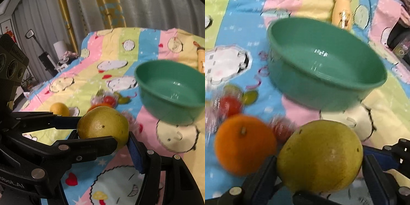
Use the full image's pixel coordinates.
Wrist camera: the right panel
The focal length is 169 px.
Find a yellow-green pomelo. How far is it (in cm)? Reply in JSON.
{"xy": [320, 157], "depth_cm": 10.2}
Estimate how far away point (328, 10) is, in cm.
52.9
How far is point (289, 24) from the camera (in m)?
0.274
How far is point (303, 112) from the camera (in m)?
0.244
